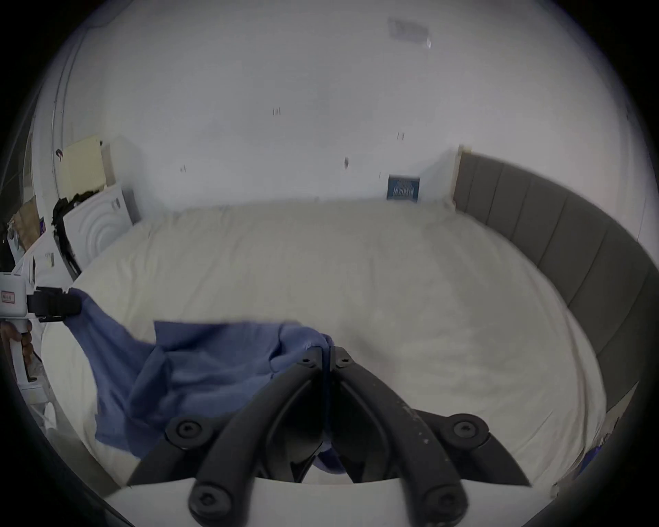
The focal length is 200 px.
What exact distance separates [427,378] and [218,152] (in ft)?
3.841

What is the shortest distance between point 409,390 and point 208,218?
88.1 centimetres

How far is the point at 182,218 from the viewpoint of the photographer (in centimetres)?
75.7

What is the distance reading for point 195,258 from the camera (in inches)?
17.46

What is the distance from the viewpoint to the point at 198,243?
1.702 feet

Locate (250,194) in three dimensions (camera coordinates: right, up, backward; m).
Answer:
(-0.417, 0.366, -0.930)

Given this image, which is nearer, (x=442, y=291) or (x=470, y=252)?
(x=442, y=291)

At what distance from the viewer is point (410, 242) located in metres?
0.478

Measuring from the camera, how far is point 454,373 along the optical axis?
0.202 metres

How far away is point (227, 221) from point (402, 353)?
711 millimetres

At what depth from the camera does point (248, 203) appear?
3.014 feet

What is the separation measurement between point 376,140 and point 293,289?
0.826m

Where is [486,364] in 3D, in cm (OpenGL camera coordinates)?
(23.0, -14.8, -19.8)

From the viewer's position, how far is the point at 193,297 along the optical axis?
32.7 cm

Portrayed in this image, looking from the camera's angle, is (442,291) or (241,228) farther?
(241,228)

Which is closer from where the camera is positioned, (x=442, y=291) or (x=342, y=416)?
(x=342, y=416)

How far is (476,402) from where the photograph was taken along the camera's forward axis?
0.160m

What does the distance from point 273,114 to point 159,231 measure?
74.7cm

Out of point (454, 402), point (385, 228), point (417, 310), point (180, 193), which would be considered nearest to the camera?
point (454, 402)

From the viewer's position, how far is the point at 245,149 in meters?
0.802

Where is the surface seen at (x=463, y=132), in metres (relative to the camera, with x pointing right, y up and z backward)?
(0.714, 0.704, -0.720)

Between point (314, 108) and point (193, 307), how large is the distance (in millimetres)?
915

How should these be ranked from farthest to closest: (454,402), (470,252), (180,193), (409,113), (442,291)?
(180,193) → (409,113) → (470,252) → (442,291) → (454,402)
